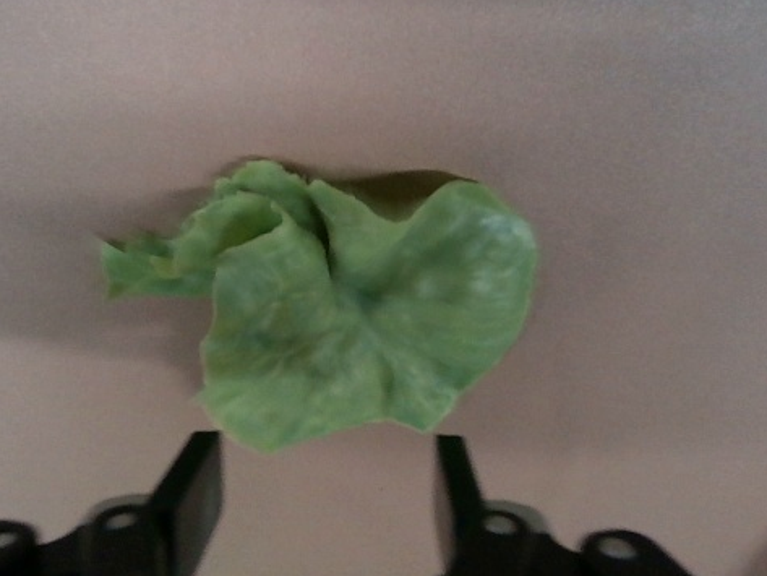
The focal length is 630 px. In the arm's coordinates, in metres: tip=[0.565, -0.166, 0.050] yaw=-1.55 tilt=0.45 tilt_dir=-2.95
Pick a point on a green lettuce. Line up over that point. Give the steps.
Green lettuce: at (344, 305)
Going straight down, the gripper lands at: (323, 393)
Error right in the picture ≈ 0.008 m
Error up in the picture ≈ 0.028 m
Picture right, in the arm's axes = (cos(yaw), sin(yaw)) = (cos(-1.55), sin(-1.55)) = (0.021, -1.000)
Picture up, in the arm's axes = (-sin(yaw), cos(yaw)) = (1.000, 0.021)
Move = error right × picture right + error up × picture up = 0.008 × (0.021, -1.000) + 0.028 × (1.000, 0.021) = (0.028, -0.007) m
Goal = tip + move = (0.565, -0.166) + (0.028, -0.007) = (0.593, -0.173) m
Length of the move = √(0.028² + (-0.007)²) = 0.029 m
Lined up before moving (within 0.02 m)? 0.029 ≥ 0.02, so no
